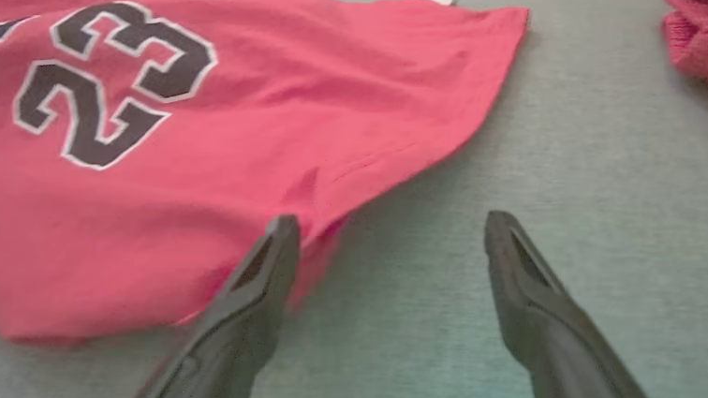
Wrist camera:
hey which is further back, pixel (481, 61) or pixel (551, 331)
pixel (481, 61)
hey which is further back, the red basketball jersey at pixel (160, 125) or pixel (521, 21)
pixel (521, 21)
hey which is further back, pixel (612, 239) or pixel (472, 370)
pixel (612, 239)
